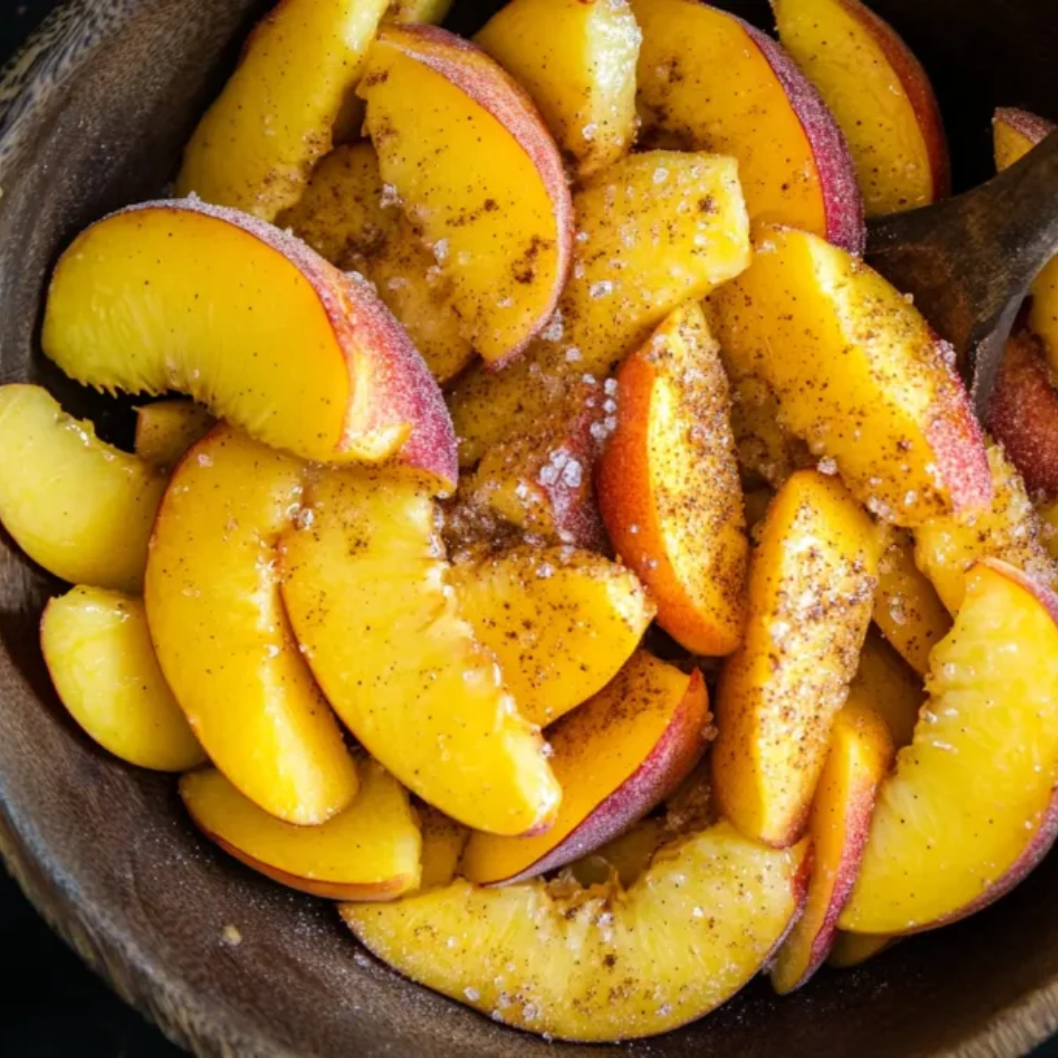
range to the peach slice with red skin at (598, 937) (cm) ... 33.8
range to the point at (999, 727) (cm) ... 32.8
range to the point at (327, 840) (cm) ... 33.2
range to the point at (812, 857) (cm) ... 33.7
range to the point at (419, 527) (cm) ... 32.6
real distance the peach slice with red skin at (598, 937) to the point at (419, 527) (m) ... 0.069
